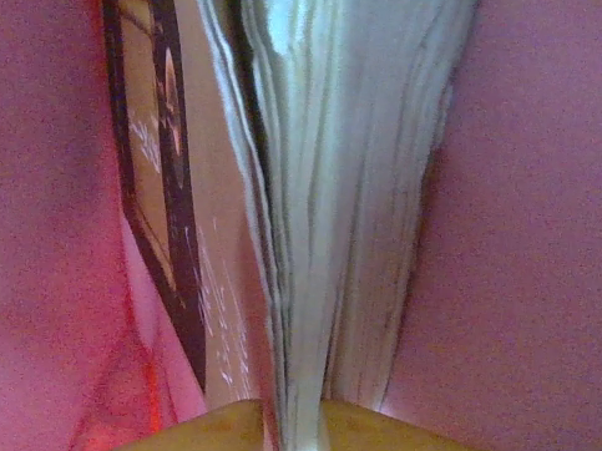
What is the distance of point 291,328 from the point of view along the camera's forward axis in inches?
3.11

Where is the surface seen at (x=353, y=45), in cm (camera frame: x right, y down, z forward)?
(0.7, -2.3, 6.4)

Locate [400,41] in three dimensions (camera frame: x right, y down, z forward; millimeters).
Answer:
(13, -24, 65)

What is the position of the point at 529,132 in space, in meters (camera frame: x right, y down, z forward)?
(0.027, -0.011, 0.059)

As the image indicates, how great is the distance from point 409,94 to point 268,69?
0.77 inches

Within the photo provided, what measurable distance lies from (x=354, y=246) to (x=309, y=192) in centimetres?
1.2

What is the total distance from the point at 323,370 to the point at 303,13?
55 mm

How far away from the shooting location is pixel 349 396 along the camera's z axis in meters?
0.089

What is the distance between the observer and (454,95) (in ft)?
0.230

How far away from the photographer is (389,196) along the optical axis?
7.5cm

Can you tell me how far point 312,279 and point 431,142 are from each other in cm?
2.7

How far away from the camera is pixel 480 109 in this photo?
66 millimetres

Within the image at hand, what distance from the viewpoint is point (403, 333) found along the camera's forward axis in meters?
0.082

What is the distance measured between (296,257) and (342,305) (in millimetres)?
13

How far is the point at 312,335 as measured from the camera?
0.080m

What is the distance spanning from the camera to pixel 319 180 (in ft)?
0.233

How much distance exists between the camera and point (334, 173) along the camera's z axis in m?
0.071

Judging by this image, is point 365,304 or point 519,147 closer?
point 519,147

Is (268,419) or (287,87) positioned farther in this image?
(268,419)

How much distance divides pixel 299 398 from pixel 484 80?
0.057 m
